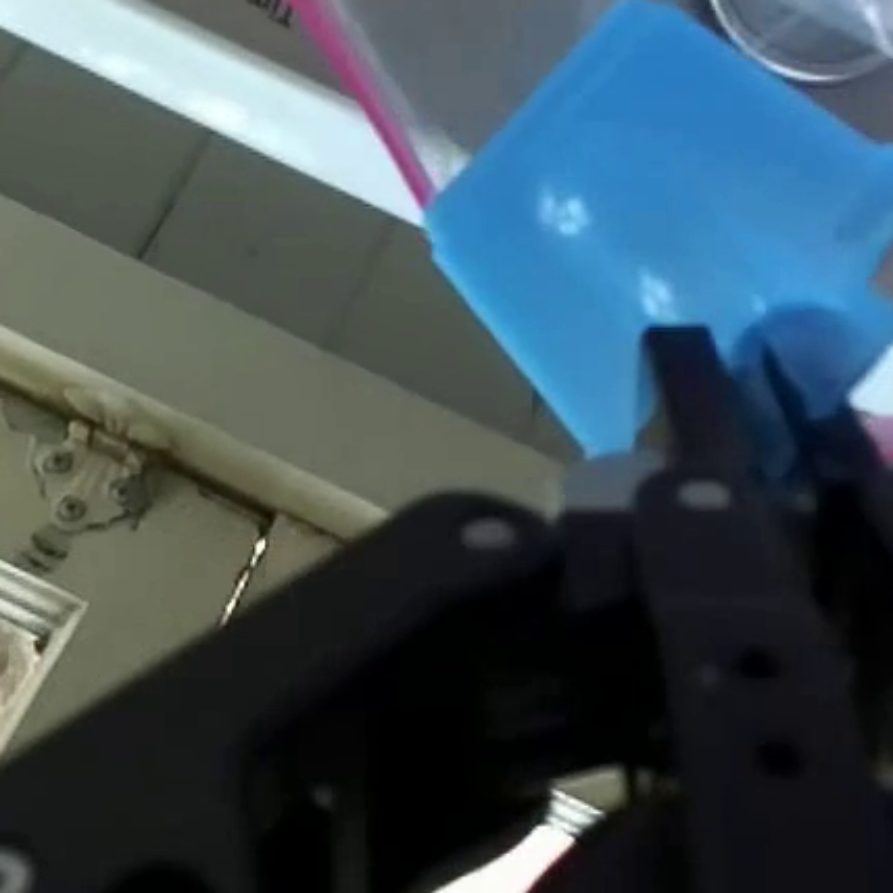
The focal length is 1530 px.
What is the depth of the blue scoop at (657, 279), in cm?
17.6
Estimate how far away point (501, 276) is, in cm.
18.0
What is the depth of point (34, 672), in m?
0.532
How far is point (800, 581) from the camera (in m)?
0.113
